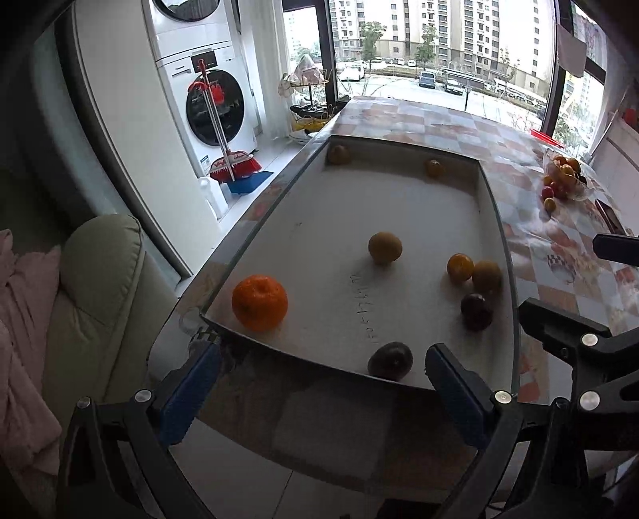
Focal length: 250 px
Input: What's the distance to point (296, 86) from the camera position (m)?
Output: roughly 1.249 metres
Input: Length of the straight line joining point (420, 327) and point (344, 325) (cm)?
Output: roughly 5.5 centimetres
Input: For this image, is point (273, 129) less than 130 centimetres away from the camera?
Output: no
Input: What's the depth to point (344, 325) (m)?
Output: roughly 0.171 metres
